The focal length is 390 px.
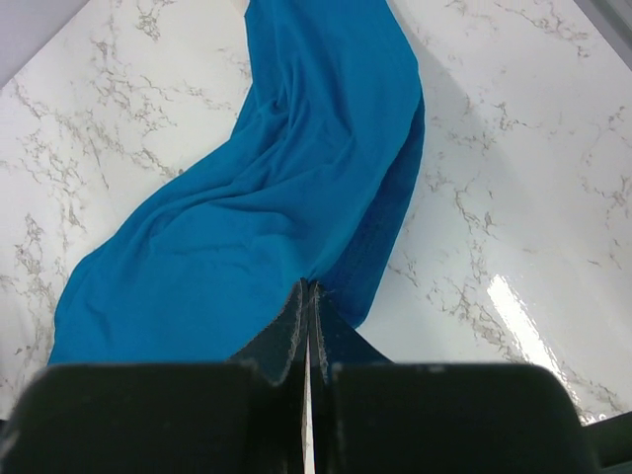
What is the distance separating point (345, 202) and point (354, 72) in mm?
121

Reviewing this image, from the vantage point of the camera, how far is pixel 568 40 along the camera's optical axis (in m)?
0.315

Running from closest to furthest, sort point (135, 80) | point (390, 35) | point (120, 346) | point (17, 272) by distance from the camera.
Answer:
point (390, 35) → point (120, 346) → point (135, 80) → point (17, 272)

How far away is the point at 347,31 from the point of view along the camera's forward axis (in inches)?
14.15

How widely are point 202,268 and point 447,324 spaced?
0.822ft

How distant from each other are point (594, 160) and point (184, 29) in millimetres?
461

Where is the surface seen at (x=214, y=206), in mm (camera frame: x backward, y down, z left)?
(-396, -32, 102)

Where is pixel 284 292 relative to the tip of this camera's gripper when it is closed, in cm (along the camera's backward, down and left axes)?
(-22.1, 3.2, 2.6)

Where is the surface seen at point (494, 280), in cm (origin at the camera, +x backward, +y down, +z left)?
(-32.1, 3.6, -15.1)

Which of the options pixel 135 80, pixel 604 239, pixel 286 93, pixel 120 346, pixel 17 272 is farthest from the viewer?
pixel 17 272

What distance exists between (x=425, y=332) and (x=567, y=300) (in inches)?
4.46

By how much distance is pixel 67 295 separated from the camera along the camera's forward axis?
1.544 ft

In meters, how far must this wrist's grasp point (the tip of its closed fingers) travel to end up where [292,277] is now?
0.216

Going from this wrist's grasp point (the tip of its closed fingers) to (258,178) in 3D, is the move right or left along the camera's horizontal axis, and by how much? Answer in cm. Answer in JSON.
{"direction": "left", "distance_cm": 5.4}

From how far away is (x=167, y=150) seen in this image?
46.4cm

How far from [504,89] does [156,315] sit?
0.412 metres

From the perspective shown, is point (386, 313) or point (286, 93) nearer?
point (386, 313)

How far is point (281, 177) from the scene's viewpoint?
1.260ft

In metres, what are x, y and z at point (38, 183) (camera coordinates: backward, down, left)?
(-0.550, -0.079, 0.398)

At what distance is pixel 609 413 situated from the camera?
285 mm

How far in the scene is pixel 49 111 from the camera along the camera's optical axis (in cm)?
55.4

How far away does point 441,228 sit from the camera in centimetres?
34.0

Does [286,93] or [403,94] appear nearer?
[403,94]

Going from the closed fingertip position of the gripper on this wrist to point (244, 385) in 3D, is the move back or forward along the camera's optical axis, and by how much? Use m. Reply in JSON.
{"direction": "back", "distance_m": 0.114}

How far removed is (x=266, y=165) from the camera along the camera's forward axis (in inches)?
15.36

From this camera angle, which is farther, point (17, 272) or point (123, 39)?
point (17, 272)

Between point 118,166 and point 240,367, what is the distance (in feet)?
1.735
